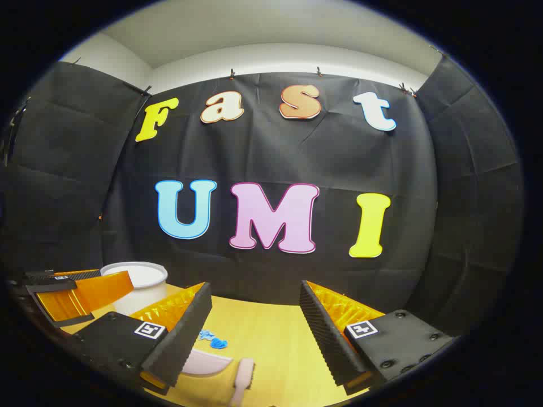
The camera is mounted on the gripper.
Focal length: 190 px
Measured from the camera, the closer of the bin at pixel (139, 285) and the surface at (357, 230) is the bin at pixel (139, 285).
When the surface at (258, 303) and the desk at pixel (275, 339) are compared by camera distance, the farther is the surface at (258, 303).
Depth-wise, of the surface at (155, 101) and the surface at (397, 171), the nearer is the surface at (397, 171).
